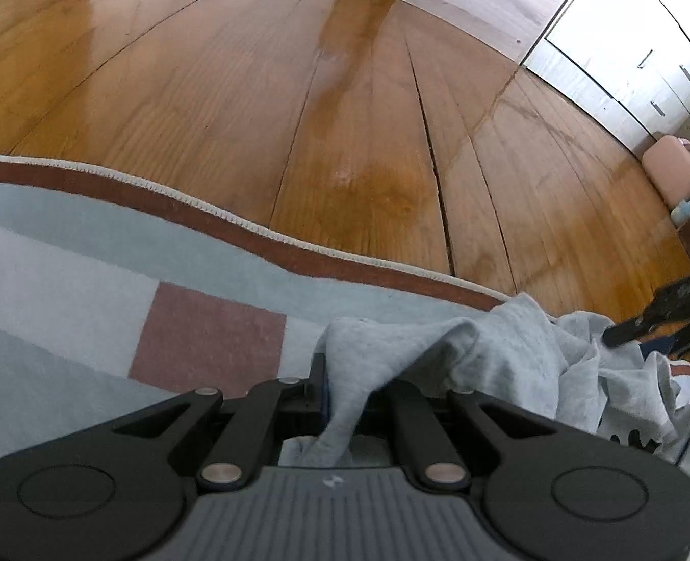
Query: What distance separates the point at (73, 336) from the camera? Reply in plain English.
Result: The point at (73, 336) sits about 5 in away.
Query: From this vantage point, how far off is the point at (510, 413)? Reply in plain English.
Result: 3 in or so.
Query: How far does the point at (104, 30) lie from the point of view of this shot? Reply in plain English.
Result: About 11 in from the camera.
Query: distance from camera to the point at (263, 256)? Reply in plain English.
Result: It's 8 in away.
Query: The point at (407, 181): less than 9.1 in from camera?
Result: no
